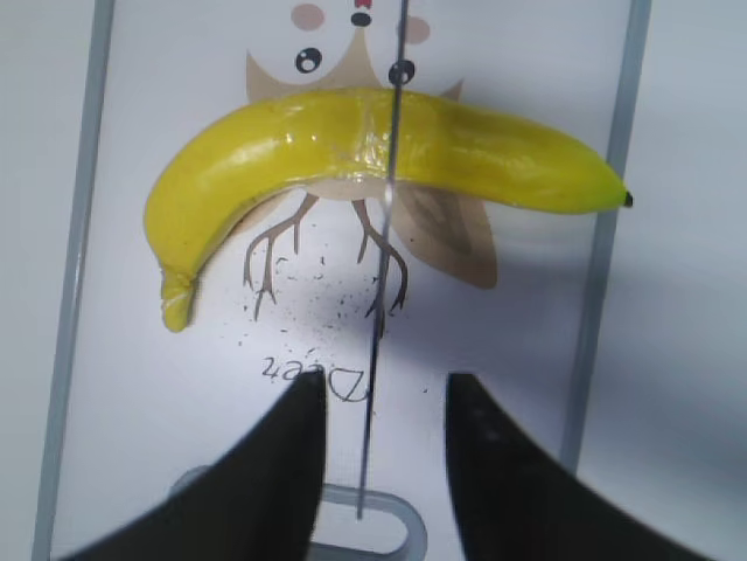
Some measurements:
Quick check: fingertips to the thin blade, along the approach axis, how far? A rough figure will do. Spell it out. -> Ten centimetres
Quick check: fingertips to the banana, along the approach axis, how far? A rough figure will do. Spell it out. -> Ten centimetres
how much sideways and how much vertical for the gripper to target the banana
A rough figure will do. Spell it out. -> Left by four centimetres, up by four centimetres
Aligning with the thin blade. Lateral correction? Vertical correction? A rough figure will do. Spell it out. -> Right by zero centimetres, up by four centimetres
